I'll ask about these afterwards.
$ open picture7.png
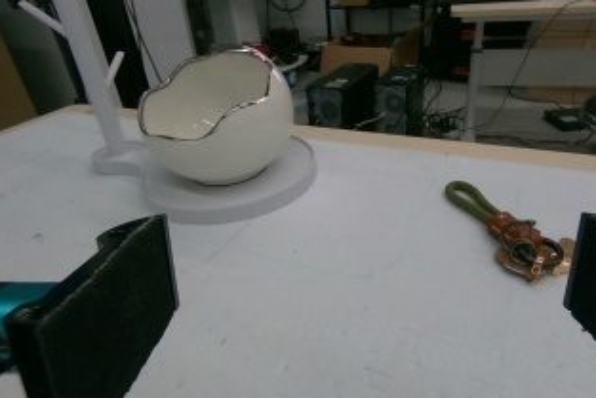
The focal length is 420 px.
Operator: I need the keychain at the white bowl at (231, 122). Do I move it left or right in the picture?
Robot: left
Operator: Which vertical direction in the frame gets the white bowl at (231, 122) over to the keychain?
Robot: down
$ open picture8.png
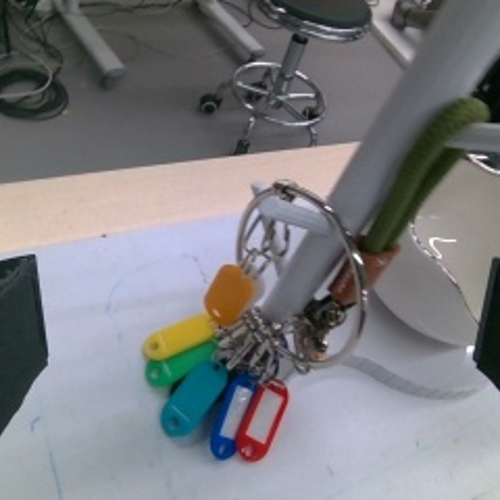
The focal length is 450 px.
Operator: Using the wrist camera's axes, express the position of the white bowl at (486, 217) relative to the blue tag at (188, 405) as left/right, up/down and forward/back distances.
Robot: right by 21.1 cm, up by 11.1 cm, forward by 6.8 cm
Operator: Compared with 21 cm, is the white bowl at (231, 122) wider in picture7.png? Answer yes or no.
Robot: no
